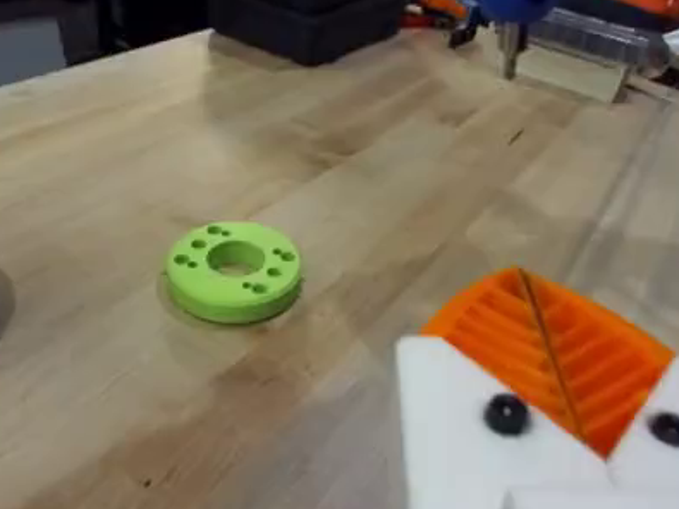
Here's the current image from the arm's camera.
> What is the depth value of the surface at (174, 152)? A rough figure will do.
565mm
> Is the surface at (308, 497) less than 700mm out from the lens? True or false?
true
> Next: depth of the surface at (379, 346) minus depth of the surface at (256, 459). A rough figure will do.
76mm
